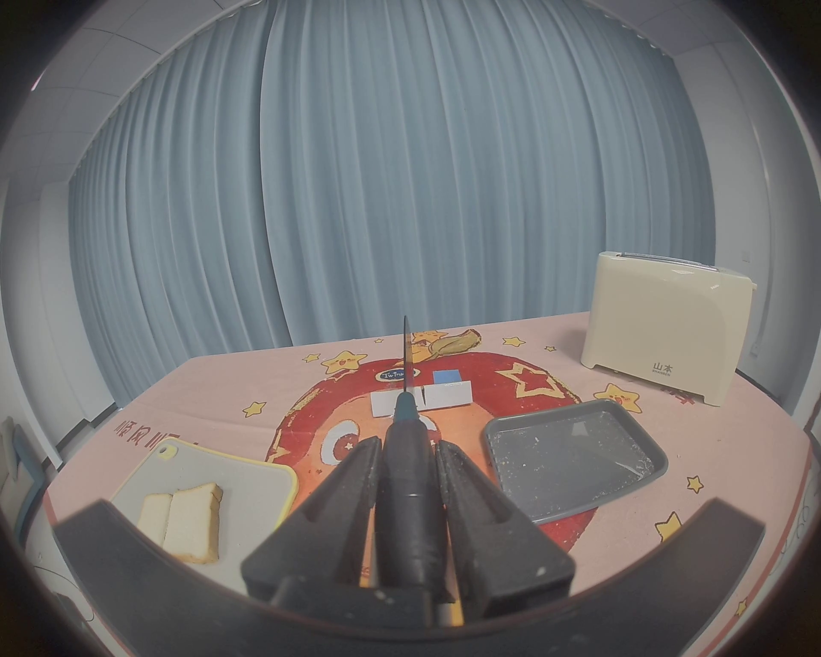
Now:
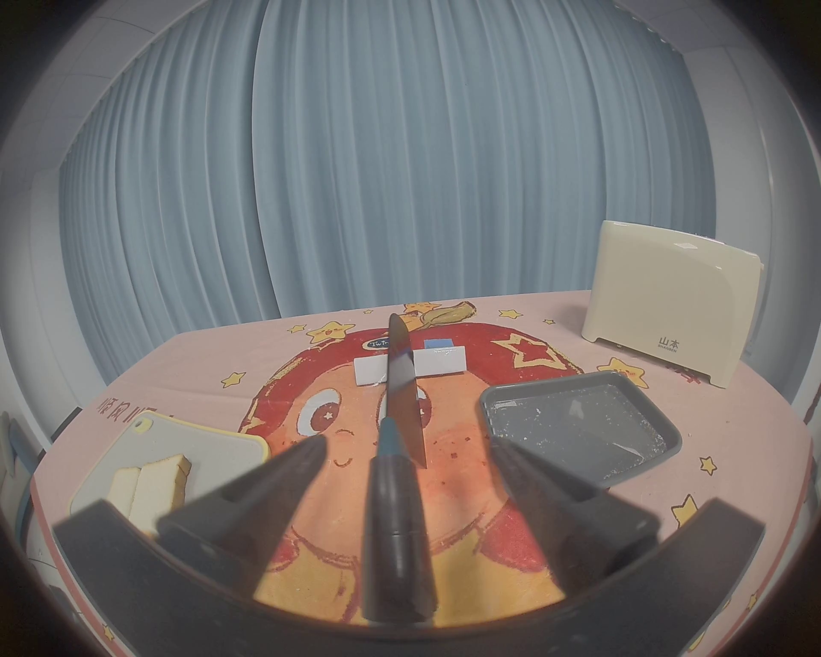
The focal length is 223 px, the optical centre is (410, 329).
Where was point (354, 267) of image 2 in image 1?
[362, 292]
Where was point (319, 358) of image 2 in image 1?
[336, 389]
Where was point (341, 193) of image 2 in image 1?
[348, 220]
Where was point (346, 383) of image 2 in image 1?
[363, 414]
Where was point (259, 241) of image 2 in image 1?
[269, 266]
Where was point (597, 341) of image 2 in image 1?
[595, 368]
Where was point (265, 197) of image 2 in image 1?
[275, 224]
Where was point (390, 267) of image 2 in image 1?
[397, 291]
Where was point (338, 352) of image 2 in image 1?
[353, 383]
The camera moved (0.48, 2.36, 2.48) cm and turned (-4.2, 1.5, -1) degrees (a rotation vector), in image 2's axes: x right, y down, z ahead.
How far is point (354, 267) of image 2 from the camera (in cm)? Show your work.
Same point in image 1: (362, 292)
Lens distortion: small
Corrected for the turn = (362, 292) rotated by (4.2, -1.5, 1) degrees = (356, 274)
Parallax in y = 274 − 267 = 7 px, too small to triangulate
Depth by eye ≈ 91.3 cm
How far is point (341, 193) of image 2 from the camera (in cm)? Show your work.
Same point in image 1: (348, 220)
Lens distortion: too large to triangulate
Depth by eye ≈ 79.7 cm
